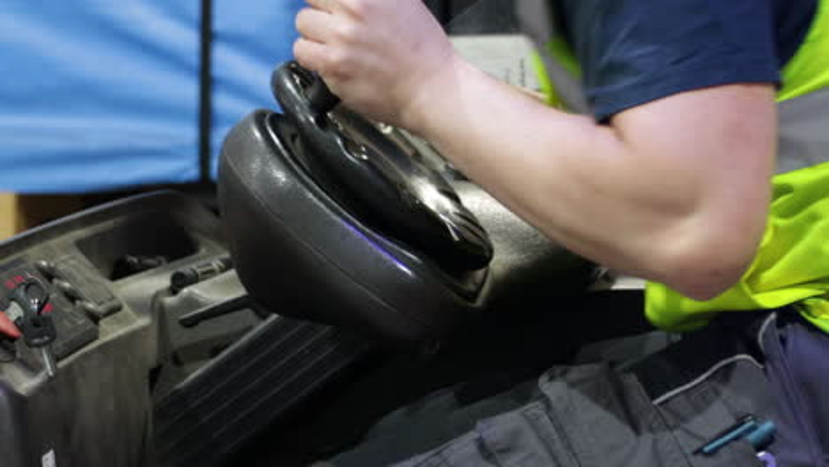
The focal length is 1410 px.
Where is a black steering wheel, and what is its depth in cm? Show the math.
Pixel: (376, 174)
Endpoints: (271, 82), (484, 266)
Size in pixels = sqrt((484 - 271)^2 + (266 - 82)^2) = 281 px
Real size ≈ 22.0 cm
Depth = focal length * real size / size in pixels = 1410 * 22.0 / 281 = 110.4 cm
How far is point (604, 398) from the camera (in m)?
1.07
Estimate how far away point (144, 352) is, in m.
1.36
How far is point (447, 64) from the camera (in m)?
0.94
